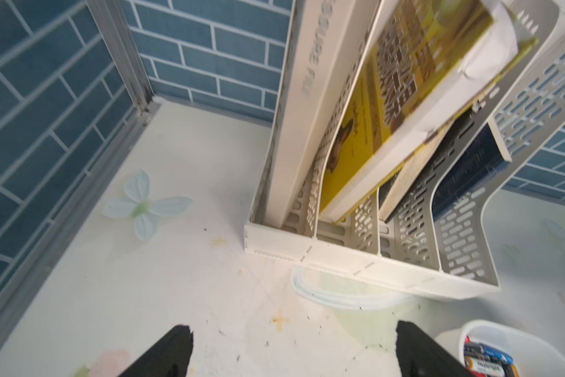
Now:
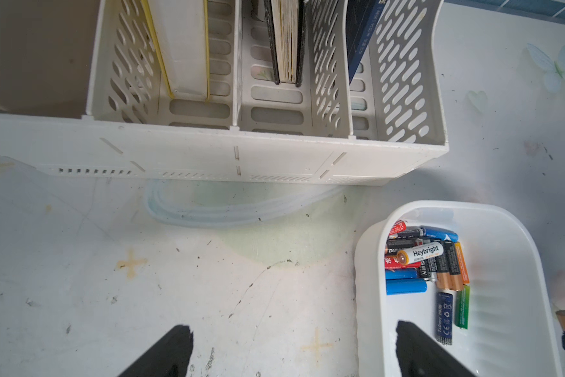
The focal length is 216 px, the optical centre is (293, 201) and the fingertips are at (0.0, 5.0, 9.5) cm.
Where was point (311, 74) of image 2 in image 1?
[396, 218]
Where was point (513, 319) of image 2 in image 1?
out of view
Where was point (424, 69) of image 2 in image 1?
[476, 234]
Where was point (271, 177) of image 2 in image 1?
[373, 280]
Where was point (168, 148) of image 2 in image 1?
[336, 255]
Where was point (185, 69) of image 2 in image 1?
[337, 210]
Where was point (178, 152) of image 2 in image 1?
[338, 258]
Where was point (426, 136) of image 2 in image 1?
[483, 276]
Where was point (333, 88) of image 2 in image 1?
[417, 232]
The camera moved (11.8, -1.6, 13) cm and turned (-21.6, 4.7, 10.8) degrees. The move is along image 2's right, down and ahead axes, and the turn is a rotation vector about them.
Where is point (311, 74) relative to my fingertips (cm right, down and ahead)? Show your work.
In image 1: (396, 218)
Lens distortion: small
Without the rotation = (396, 218) rotated by (21.6, -4.7, -10.8) degrees = (374, 117)
Disparity in x = 374 - 311 = 63 px
Pixels from centre = 374 - 293 = 81 px
Depth = (focal length * move right - pixels from centre * move ahead) / disparity = (216 * 11.8 - 81 * 13) / 63 = (2548.8 - 1053) / 63 = 1495.8 / 63 = 23.7 cm
Right of the camera ≈ 1.9 cm
Down from the camera ≈ -13.0 cm
Offset = (right, down, depth) - fingertips = (1.9, -13.0, 23.7) - (0.0, 5.0, 9.5) = (1.9, -18.0, 14.2) cm
Between the fingers? no
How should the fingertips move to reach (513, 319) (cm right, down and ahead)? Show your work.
In image 1: out of view, so can't triangulate
Depth by eye ≈ 20.7 cm
Right of the camera ≈ 21.1 cm
Down from the camera ≈ 10.5 cm
Offset = (right, down, depth) - fingertips = (21.1, 10.5, 20.7) - (0.0, 5.0, 9.5) = (21.1, 5.5, 11.2) cm
Between the fingers? no
